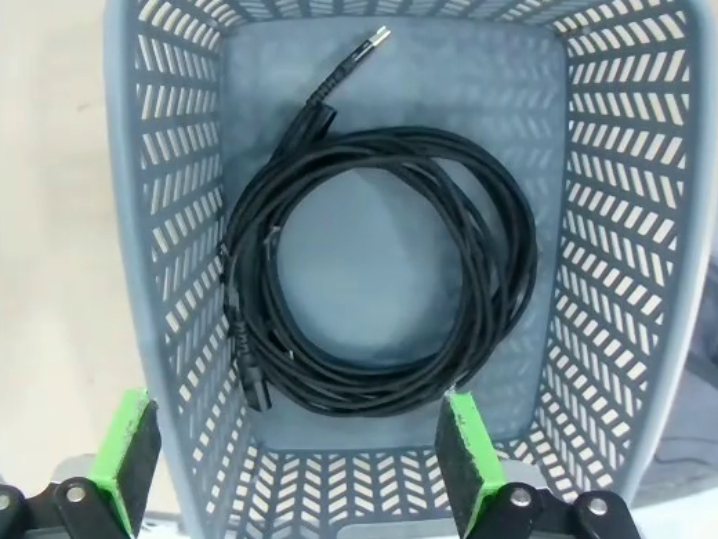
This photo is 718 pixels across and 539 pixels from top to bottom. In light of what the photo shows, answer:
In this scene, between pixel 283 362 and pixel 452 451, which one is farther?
pixel 283 362

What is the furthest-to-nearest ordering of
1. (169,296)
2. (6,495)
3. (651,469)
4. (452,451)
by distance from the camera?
(651,469) → (169,296) → (452,451) → (6,495)

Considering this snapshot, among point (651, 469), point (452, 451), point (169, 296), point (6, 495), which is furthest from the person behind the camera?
point (651, 469)

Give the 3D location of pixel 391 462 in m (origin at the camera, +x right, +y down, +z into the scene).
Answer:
(0.022, 0.132, 0.328)

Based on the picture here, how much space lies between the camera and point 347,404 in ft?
0.99

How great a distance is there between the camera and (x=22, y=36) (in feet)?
0.80

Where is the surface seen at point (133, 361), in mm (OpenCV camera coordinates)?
(-154, 63, 317)

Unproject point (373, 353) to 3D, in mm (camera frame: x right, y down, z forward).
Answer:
(9, 53, 317)

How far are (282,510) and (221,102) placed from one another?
9.59 inches

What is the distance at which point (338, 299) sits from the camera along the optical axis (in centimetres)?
30.4

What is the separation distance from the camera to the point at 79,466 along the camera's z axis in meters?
0.09

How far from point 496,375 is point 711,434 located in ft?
5.63

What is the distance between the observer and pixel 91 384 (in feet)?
1.06

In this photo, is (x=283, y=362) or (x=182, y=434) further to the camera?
(x=283, y=362)

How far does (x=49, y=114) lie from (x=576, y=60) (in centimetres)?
31.7

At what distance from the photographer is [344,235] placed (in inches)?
11.49

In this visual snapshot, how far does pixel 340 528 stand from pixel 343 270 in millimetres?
156

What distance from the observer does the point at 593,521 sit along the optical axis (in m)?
0.08

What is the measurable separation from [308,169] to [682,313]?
0.636 ft

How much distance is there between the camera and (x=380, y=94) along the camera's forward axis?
265 mm

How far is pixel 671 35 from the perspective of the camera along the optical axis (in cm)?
16.4

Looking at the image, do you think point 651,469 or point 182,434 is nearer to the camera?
point 182,434

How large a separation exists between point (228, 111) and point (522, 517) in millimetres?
247
